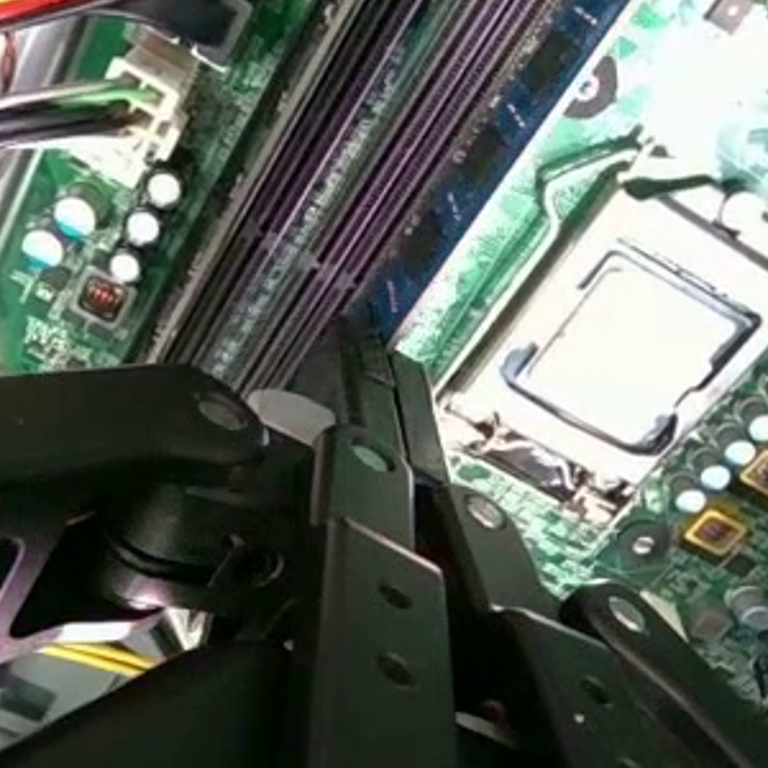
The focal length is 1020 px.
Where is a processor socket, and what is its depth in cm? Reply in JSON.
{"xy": [643, 311], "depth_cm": 19.7}
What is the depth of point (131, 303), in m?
0.202
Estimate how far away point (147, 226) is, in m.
0.188
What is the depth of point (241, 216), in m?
0.191
